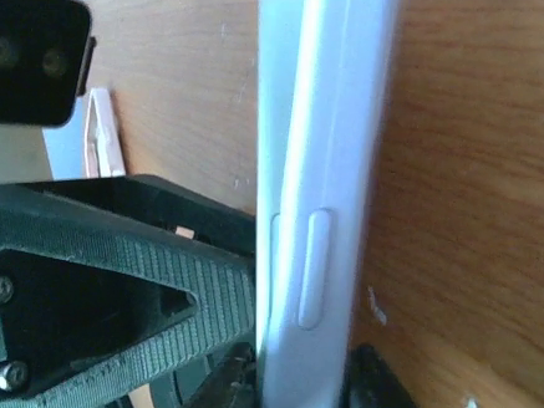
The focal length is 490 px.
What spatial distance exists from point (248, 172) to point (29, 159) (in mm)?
77

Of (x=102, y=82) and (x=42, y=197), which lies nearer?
(x=42, y=197)

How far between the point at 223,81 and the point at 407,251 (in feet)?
0.392

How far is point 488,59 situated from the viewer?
0.095 m

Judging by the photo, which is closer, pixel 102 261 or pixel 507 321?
pixel 507 321

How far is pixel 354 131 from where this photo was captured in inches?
2.56

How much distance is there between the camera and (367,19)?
62 mm

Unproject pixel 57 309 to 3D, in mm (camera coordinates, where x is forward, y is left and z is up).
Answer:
(135, 58, -28)

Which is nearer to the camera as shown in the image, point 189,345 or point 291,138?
point 291,138

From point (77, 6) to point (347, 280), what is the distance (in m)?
0.136

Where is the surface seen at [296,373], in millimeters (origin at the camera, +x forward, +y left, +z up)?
(75, -4, -26)

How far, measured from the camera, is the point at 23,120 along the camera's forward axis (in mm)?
154

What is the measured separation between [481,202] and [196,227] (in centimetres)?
9.5

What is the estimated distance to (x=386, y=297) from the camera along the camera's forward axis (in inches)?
4.89

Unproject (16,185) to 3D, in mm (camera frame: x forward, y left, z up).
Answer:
(130, 66, 5)

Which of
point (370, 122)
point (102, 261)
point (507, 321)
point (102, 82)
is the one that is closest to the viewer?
point (370, 122)

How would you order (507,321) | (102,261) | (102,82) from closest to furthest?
(507,321) → (102,261) → (102,82)

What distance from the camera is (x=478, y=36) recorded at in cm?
9.6

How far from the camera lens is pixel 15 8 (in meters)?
0.139

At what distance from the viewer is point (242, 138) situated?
191 mm

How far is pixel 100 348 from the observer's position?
14.6 cm

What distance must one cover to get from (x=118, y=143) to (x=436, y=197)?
0.302 metres

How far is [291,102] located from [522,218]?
0.051m
